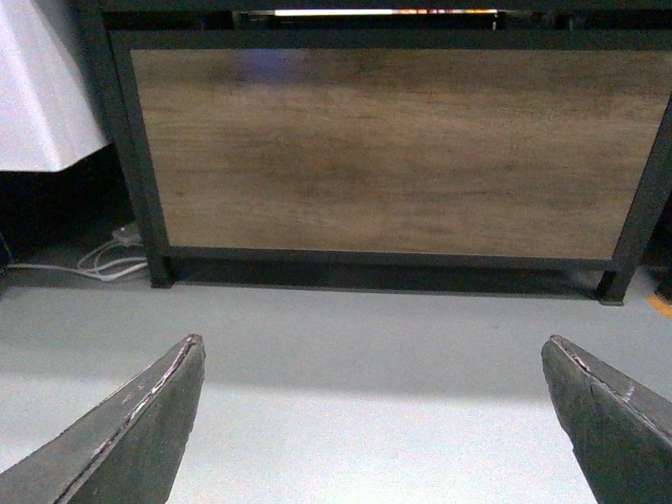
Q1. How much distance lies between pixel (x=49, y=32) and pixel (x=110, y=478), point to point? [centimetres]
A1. 90.6

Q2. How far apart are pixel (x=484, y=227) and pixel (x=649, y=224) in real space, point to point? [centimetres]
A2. 32.9

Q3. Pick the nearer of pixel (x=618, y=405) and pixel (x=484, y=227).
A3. pixel (x=618, y=405)

